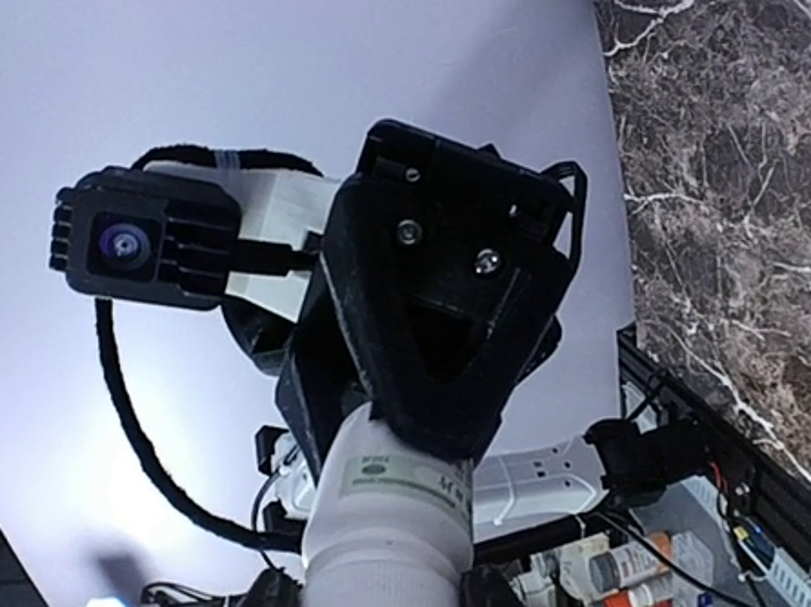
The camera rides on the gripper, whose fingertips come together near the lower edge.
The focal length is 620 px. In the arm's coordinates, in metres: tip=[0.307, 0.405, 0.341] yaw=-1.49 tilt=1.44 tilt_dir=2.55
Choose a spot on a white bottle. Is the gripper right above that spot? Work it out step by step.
White bottle: pixel (390, 529)
Where the gripper would land: (458, 575)
Gap right in the picture ≈ -0.012 m
Gap up in the picture ≈ 0.005 m
Picture right, in the arm's axes = (cos(yaw), sin(yaw)) = (cos(-1.49), sin(-1.49)) = (0.081, -0.997)
Picture up, in the arm's axes = (-sin(yaw), cos(yaw)) = (0.997, 0.081)
Move = gap right × picture right + gap up × picture up = -0.012 × (0.081, -0.997) + 0.005 × (0.997, 0.081) = (0.004, 0.012) m
New position = tip + move = (0.307, 0.405) + (0.004, 0.012) = (0.311, 0.417) m
Distance to move = √(0.004² + 0.012²) = 0.013 m
Lined up (within 0.02 m)? 0.013 < 0.02, so yes
